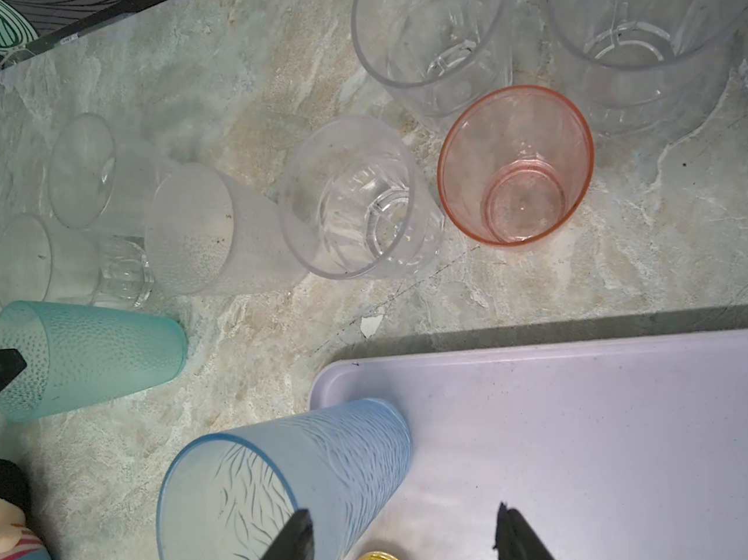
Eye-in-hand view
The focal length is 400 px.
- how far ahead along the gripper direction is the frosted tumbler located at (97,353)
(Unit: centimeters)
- ~18.6cm
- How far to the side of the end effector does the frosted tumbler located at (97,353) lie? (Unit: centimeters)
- left 22.3cm
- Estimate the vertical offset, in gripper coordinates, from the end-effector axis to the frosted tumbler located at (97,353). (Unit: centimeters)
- down 7.3cm
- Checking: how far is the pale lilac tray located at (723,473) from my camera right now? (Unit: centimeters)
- ~21.5cm
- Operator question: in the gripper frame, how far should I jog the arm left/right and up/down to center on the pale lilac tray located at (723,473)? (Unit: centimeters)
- right 17.8cm, down 8.6cm
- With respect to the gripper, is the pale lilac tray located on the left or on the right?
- right
